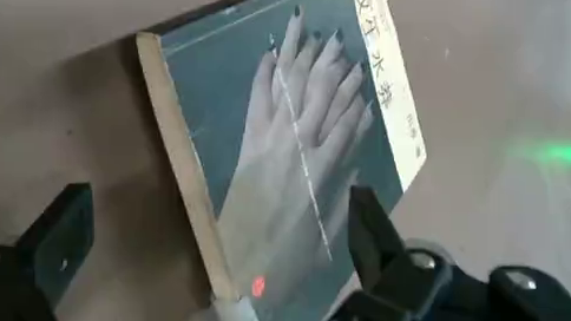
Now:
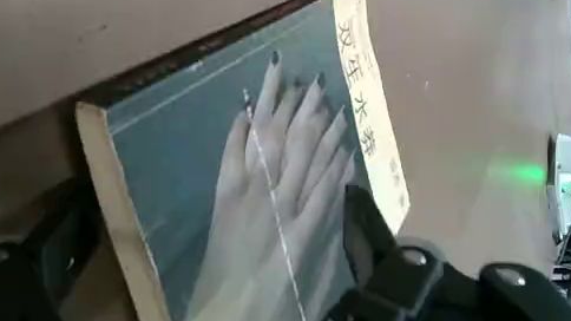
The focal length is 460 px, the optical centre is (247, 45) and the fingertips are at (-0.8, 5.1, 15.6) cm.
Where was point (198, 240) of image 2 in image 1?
[233, 150]
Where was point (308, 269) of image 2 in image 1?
[327, 196]
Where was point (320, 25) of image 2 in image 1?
out of view
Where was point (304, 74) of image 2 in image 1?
[324, 28]
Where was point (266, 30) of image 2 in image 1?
out of view
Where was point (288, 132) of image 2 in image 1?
[309, 75]
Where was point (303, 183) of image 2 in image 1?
[323, 120]
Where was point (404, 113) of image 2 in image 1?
[421, 75]
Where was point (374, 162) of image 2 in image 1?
[391, 113]
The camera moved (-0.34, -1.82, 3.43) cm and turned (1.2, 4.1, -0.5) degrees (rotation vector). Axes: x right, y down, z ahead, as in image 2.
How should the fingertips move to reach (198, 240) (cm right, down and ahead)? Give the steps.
Same point in image 1: (233, 150)
Lens distortion: small
Corrected for the turn = (233, 150) rotated by (-1.2, -4.1, 0.5) degrees = (199, 160)
Parallax in y = 160 - 240 = -80 px
Pixels from centre = 160 - 45 = 115 px
Depth = (focal length × move down - pixels from centre × move ahead) / parallax = (460 × (-1.82) - 115 × 3.43) / (-80) = (-837.2 - 394.45) / (-80) = -1231.65 / (-80) = 15.4 cm
Right of the camera = (x - centre x) × depth / focal length = (198 - 247) × 15.4 / 460 = -1.6 cm
Down from the camera = (y - centre y) × depth / focal length = (240 - 45) × 15.4 / 460 = 6.5 cm
From the fingertips = (right, down, depth) - fingertips = (-1.6, 6.5, 15.4) - (-0.8, 5.1, 15.6) = (-0.8, 1.4, -0.2) cm
Between the fingers? maybe
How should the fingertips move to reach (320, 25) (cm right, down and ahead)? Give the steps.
Same point in image 1: out of view, so can't triangulate
Depth ≈ 24.0 cm
Right of the camera = (x - centre x) × depth / focal length = (320 - 247) × 24.0 / 460 = 3.8 cm
Down from the camera = (y - centre y) × depth / focal length = (25 - 45) × 24.0 / 460 = -1.0 cm
From the fingertips = (right, down, depth) - fingertips = (3.8, -1.0, 24.0) - (-0.8, 5.1, 15.6) = (4.6, -6.1, 8.4) cm
Between the fingers? no
